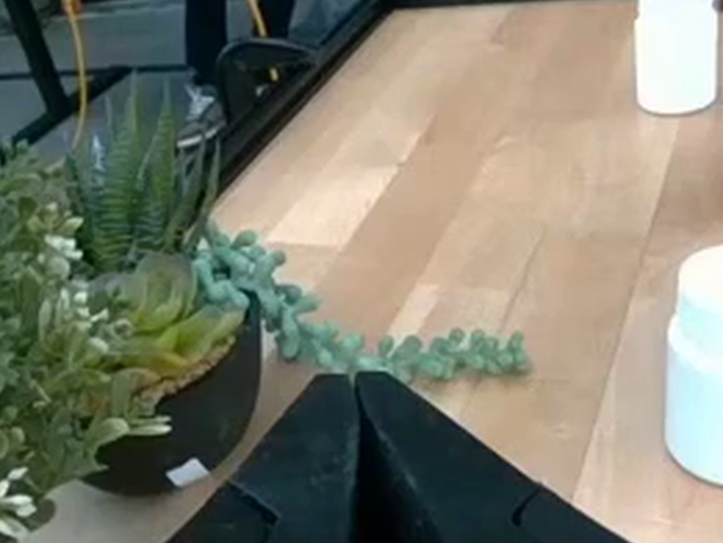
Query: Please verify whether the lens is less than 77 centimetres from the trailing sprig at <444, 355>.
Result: yes
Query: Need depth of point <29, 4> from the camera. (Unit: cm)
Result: 286 centimetres
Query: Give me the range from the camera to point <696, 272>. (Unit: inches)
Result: 11 inches
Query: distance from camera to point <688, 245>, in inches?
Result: 16 inches
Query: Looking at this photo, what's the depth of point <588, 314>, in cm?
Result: 39 centimetres
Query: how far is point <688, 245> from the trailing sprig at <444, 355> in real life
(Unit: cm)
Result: 13 centimetres
